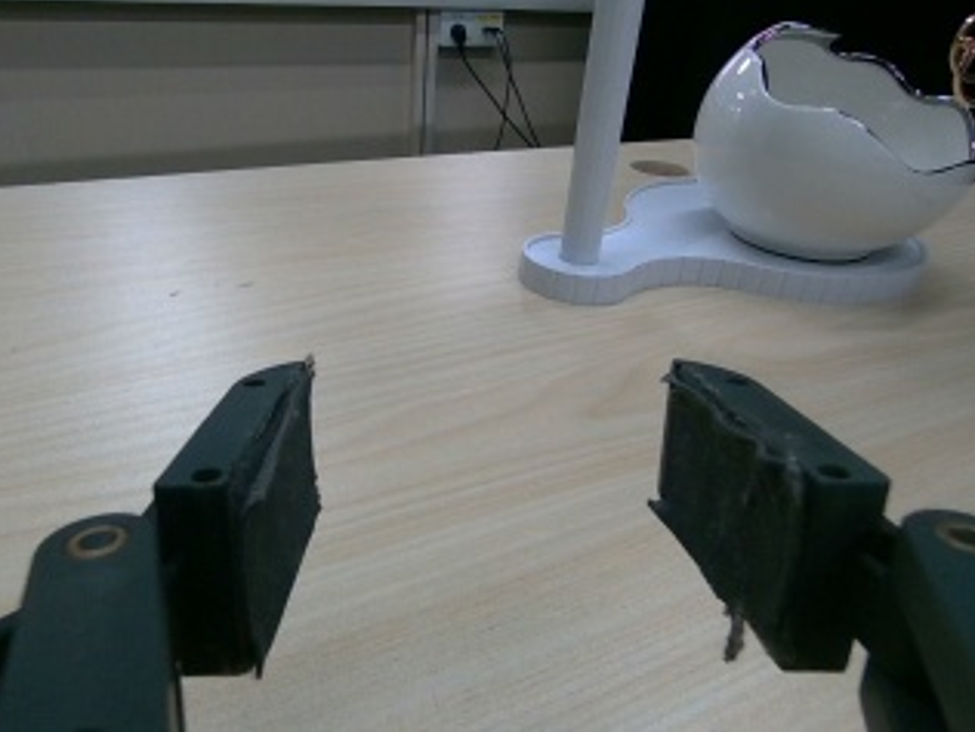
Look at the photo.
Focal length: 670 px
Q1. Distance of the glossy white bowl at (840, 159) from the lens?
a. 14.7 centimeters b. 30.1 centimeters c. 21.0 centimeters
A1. b.

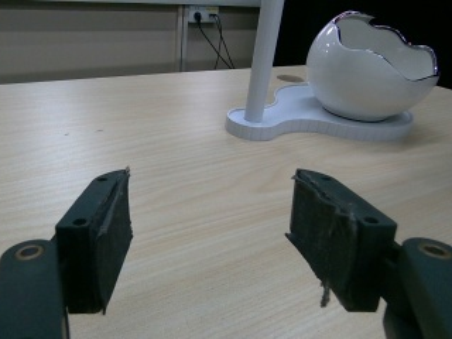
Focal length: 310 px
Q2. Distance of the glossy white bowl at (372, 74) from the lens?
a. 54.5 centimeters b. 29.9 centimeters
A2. b.

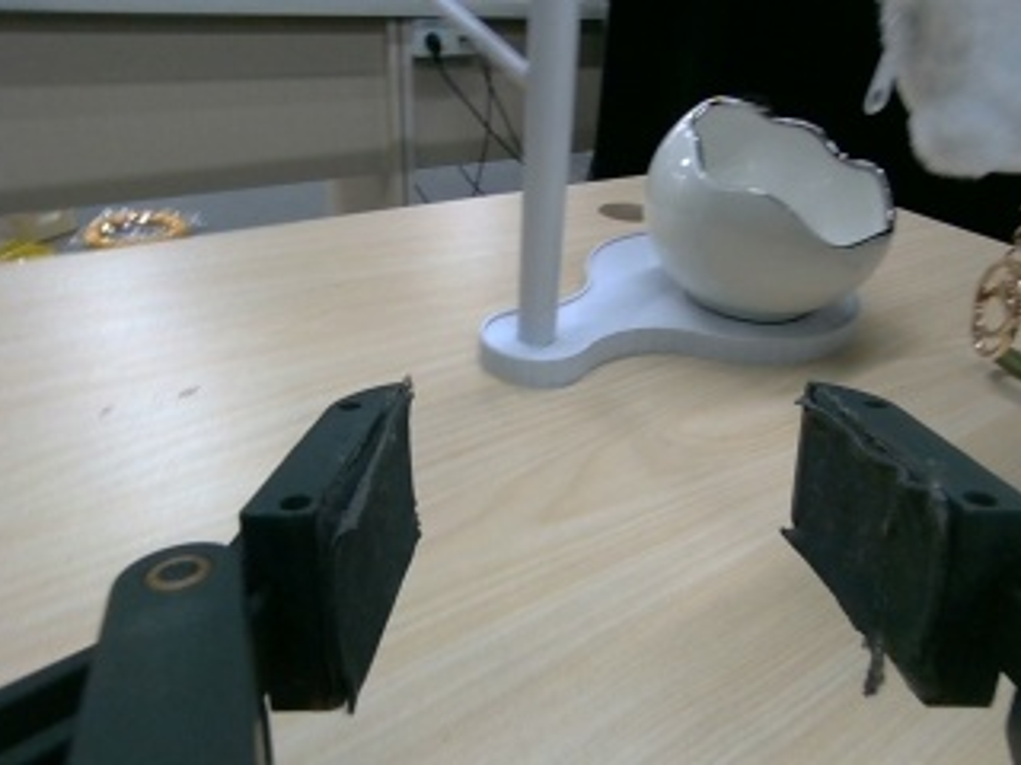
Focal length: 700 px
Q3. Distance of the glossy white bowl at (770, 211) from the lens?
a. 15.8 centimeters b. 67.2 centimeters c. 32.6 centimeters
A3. c.

